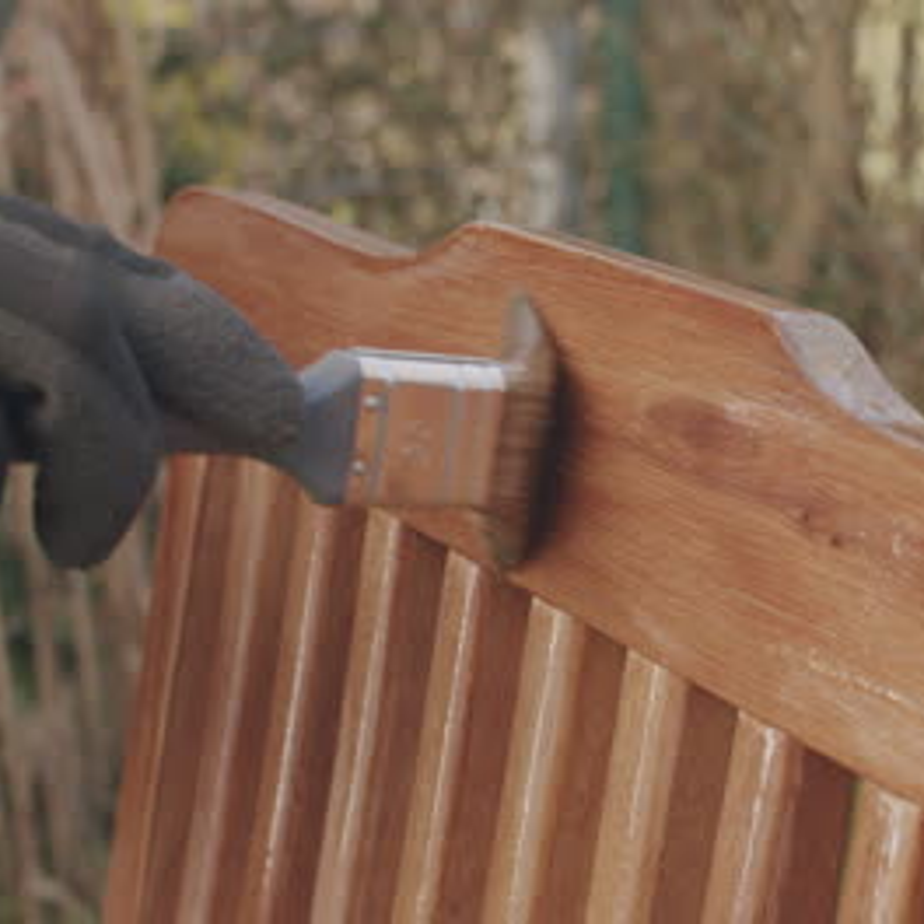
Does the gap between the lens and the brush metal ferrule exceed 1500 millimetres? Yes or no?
no
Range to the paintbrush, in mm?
897 millimetres
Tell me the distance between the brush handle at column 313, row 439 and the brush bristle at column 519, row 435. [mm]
74 millimetres
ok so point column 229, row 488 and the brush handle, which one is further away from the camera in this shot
point column 229, row 488
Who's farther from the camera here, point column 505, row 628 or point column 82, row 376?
point column 505, row 628
